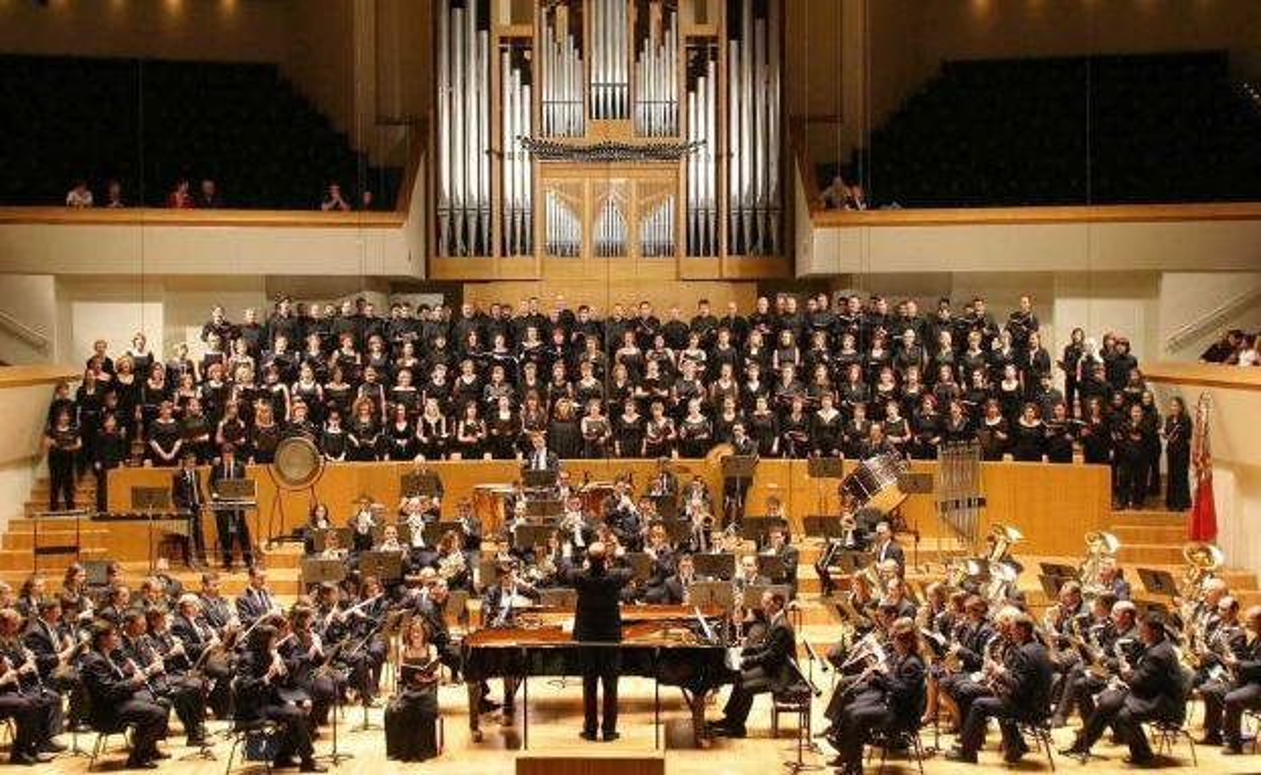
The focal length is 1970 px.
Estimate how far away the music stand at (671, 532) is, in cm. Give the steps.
Opposite edges: (647, 531), (690, 531)
True span: about 33.8 cm
Span in the image = 690 - 647 = 43 px
Distance from the camera = focal length * true span / span in the image = 1970 * 33.8 / 43 = 1548.5 cm
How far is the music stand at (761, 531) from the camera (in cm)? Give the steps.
Opposite edges: (742, 527), (788, 527)
True span: about 36.0 cm
Span in the image = 788 - 742 = 46 px
Distance from the camera = focal length * true span / span in the image = 1970 * 36.0 / 46 = 1541.7 cm
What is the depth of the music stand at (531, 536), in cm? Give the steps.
Opposite edges: (512, 534), (554, 531)
True span: about 31.6 cm
Span in the image = sqrt((554 - 512)^2 + (534 - 531)^2) = 42 px
Distance from the camera = focal length * true span / span in the image = 1970 * 31.6 / 42 = 1482.2 cm
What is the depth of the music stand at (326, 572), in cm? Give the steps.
Opposite edges: (300, 573), (347, 573)
True span: about 33.1 cm
Span in the image = 347 - 300 = 47 px
Distance from the camera = focal length * true span / span in the image = 1970 * 33.1 / 47 = 1387.4 cm
